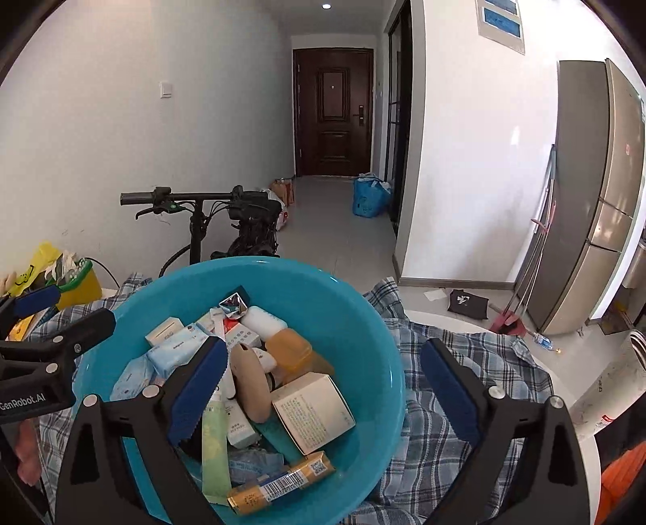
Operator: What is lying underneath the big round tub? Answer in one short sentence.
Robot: A plaid cloth is under the tub.
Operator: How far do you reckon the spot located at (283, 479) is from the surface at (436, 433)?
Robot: 16.1 cm
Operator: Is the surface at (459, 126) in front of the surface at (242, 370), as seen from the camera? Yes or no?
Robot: No
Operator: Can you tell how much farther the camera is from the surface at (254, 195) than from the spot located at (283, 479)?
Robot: 65.8 cm
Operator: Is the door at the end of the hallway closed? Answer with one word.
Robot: Yes
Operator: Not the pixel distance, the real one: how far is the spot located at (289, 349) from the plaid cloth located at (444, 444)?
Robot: 20.7 cm
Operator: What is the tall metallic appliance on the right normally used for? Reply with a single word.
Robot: Refrigeration
